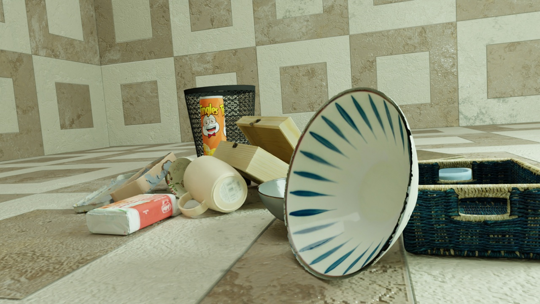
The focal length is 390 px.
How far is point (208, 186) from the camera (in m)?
0.589
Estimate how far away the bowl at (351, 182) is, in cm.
37.1
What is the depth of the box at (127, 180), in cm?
78.4
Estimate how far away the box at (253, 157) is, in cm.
72.3
